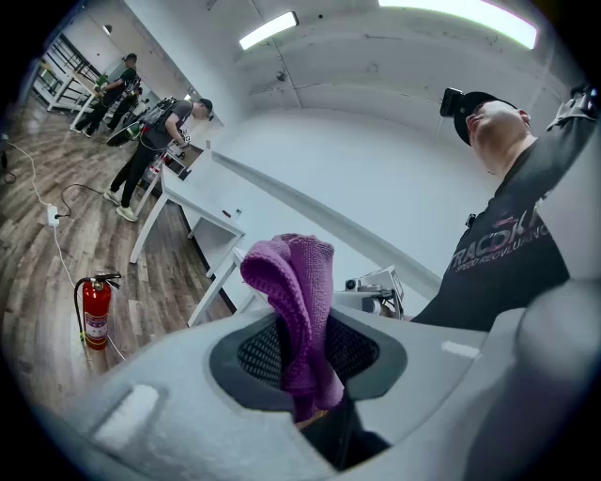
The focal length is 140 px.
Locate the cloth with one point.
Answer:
(295, 281)

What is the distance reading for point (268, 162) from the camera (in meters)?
1.679

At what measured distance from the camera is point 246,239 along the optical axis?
1.507 metres

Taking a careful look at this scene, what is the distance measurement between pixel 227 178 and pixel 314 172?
151.1cm

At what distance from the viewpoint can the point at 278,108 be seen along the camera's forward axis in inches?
89.38

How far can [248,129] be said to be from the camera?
228.1cm

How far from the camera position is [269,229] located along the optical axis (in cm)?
144.7

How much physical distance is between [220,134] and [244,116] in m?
0.737

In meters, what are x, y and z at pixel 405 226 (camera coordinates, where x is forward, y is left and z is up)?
(0.959, -0.781, 0.083)

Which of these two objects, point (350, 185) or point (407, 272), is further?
point (350, 185)

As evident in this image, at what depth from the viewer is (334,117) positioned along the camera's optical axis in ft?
5.382

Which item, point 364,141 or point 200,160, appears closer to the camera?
point 364,141

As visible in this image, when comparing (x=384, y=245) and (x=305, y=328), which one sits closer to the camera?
(x=305, y=328)

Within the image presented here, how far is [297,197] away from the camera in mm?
1471

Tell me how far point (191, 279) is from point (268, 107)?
11.437 feet

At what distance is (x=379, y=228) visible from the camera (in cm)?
101.6

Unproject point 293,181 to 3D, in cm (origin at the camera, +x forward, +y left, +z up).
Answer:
(142.8, 10.3, 58.4)

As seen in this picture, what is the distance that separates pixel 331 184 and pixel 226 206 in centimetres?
142.6
